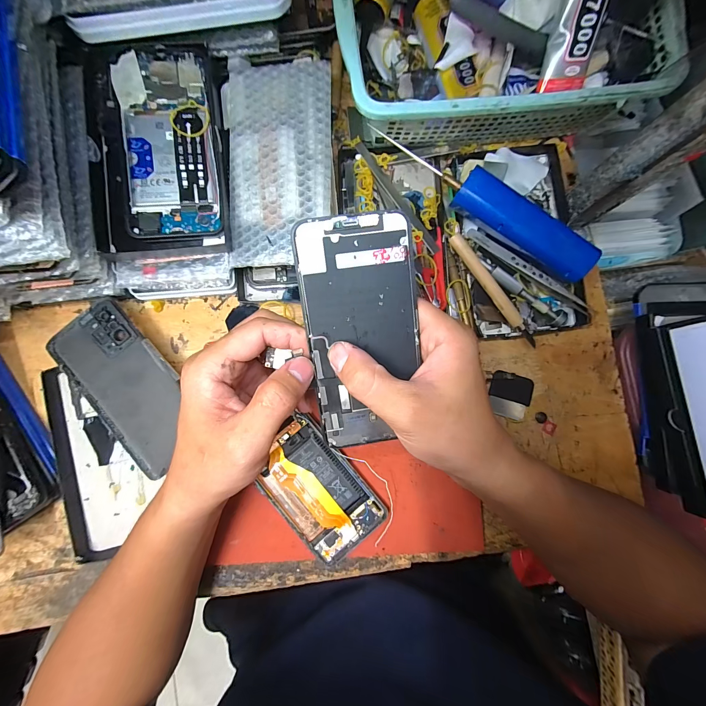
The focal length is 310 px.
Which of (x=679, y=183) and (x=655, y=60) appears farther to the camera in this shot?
(x=679, y=183)

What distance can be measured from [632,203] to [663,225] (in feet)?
0.16

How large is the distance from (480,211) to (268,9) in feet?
0.74

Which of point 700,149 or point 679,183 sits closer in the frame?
point 700,149

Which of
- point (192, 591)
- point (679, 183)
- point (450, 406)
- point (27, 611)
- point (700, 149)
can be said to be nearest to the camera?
point (450, 406)

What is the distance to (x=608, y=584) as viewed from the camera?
21.1cm

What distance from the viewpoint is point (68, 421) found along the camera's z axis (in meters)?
0.28

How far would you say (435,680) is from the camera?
0.23m

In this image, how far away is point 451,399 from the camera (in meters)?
0.17

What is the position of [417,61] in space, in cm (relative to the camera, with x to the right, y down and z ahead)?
(5.9, -26.7, 28.0)

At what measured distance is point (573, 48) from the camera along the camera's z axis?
0.23 metres

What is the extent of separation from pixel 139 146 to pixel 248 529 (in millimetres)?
337

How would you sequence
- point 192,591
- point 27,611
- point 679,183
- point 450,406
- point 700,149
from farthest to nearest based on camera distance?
point 679,183
point 27,611
point 192,591
point 700,149
point 450,406

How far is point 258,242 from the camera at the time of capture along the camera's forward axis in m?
0.26

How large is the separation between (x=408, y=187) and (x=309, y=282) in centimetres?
18.5

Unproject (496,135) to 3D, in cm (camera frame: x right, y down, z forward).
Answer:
(13.3, -20.2, 28.4)

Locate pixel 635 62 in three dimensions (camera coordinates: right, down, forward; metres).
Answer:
(0.238, -0.245, 0.257)

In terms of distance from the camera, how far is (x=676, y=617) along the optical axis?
19.7 cm

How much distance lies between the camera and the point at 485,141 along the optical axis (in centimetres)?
29.3

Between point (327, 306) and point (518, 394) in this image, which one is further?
point (518, 394)

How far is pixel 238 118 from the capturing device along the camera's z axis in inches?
10.19

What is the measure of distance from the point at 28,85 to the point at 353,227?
0.22m

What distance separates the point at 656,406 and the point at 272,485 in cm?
36.4
